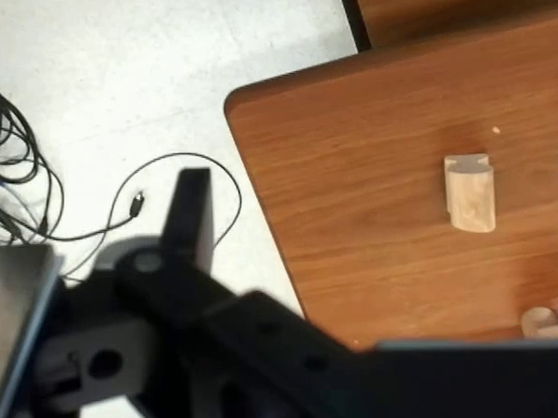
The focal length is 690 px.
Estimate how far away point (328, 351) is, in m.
0.086
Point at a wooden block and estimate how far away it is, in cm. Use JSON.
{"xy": [465, 167], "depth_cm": 51.1}
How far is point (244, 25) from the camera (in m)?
1.377
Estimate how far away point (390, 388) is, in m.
0.077
